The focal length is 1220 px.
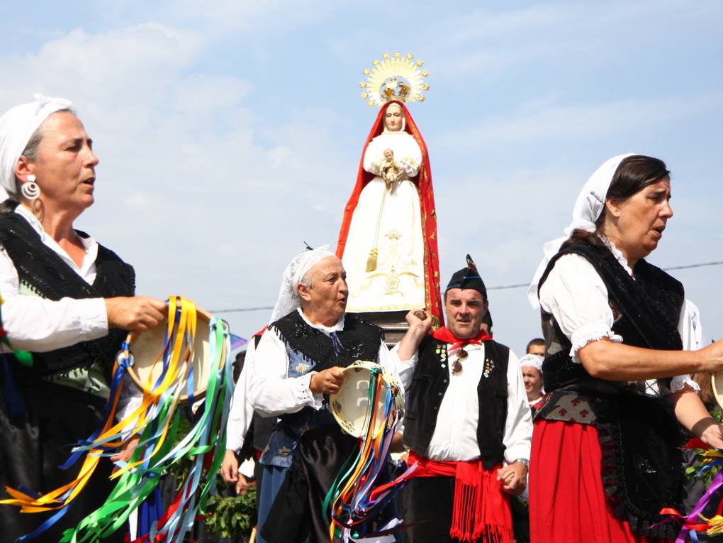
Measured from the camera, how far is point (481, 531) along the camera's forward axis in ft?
21.6

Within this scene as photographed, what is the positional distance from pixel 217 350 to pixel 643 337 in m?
1.51

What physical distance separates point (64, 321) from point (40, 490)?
507 mm

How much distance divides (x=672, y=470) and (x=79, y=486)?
6.82 feet

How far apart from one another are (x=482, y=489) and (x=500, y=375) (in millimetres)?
673

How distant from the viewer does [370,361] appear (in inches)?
218

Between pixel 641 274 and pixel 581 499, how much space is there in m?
0.86

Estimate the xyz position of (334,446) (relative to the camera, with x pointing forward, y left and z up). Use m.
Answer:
(5.64, 0.12, -0.80)

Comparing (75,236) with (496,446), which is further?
(496,446)

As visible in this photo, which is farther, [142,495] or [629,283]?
[629,283]

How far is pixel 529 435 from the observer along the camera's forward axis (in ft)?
22.4

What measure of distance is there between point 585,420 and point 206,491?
1341 mm

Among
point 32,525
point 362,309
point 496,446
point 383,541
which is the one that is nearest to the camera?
point 32,525

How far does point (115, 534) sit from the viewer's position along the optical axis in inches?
141

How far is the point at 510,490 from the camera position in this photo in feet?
21.7

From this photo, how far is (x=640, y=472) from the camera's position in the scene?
13.7 ft

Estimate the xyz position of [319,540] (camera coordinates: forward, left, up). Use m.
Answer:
(5.49, 0.19, -1.20)

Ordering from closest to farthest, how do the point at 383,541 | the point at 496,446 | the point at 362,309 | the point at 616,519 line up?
the point at 616,519, the point at 383,541, the point at 496,446, the point at 362,309

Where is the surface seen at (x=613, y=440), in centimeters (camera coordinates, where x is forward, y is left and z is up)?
(421, -87, -58)

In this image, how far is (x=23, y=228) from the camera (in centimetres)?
356

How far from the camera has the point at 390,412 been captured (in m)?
5.20

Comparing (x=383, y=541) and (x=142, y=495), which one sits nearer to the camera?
(x=142, y=495)

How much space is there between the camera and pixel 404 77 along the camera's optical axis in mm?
13544
